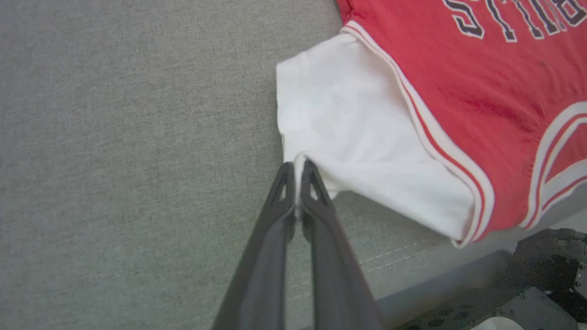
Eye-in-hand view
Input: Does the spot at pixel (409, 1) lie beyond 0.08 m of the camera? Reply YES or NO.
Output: YES
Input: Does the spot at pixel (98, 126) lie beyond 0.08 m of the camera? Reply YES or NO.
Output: YES
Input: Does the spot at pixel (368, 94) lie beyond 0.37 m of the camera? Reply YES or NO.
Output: NO
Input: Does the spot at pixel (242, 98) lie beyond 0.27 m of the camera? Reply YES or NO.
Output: NO
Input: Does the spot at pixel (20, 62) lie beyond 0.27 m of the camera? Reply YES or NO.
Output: NO
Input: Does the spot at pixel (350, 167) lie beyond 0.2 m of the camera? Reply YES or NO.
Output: NO
